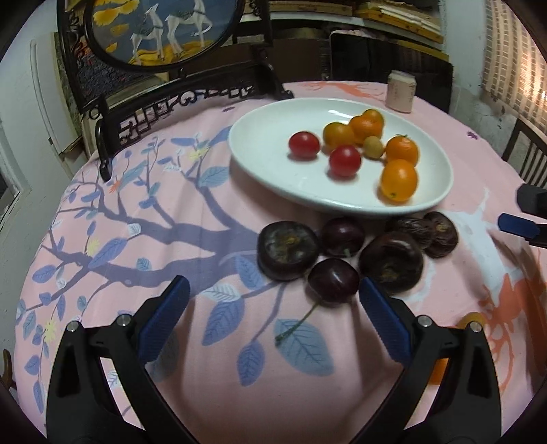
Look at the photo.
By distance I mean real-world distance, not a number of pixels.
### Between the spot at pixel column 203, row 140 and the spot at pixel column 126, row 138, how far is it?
Close to 17.8 cm.

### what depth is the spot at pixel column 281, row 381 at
It's about 9.1 cm away.

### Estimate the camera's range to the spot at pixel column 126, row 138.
It's about 30.8 cm away.

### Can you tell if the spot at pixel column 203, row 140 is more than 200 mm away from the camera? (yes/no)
Yes.

